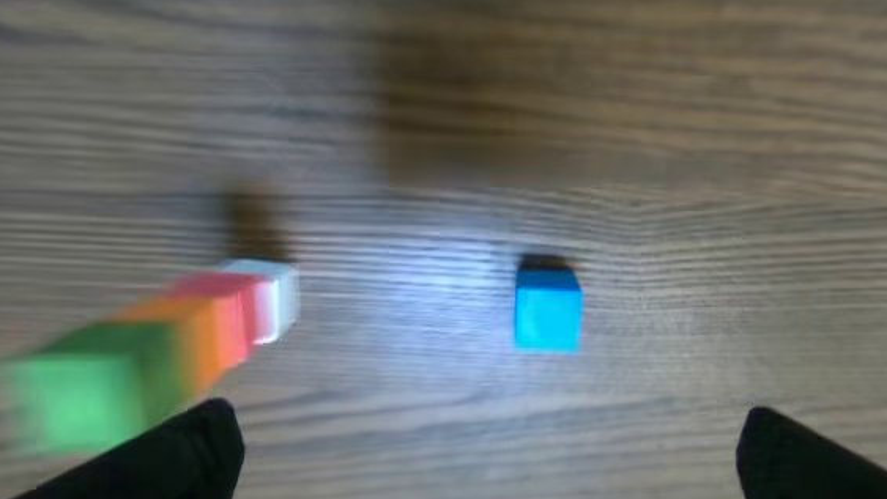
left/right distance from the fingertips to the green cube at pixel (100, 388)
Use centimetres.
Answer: Left: 9.7 cm
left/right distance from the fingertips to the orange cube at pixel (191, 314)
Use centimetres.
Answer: Left: 9.2 cm
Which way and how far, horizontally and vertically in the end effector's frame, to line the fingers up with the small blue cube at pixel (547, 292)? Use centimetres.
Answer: Right: 2.1 cm, down: 2.8 cm
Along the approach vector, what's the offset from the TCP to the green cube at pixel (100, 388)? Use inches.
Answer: 0.9 in
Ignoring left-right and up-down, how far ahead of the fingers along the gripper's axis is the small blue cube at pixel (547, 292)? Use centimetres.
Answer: 10.2 cm
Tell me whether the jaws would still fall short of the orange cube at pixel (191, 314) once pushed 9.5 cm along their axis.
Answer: No
